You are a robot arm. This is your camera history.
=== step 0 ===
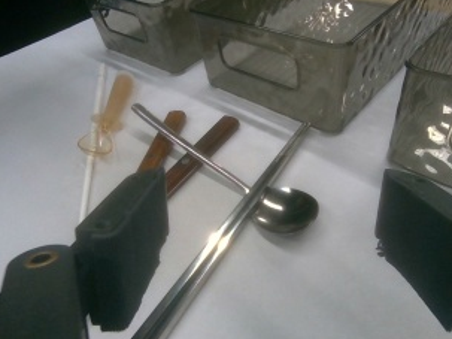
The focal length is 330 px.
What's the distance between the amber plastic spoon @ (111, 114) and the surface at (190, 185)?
Around 129 mm
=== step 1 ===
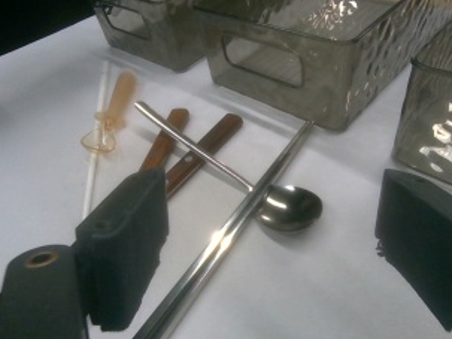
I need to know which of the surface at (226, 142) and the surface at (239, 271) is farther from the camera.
The surface at (226, 142)
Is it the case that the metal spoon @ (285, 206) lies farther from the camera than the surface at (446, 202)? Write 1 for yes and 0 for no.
1
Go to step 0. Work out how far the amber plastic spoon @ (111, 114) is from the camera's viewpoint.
Around 316 mm
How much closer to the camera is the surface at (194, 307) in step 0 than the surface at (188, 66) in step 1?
183 mm
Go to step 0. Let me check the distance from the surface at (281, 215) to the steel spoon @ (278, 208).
Around 6 mm
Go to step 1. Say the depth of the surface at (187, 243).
Around 208 mm
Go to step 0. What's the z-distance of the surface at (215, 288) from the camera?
Around 186 mm
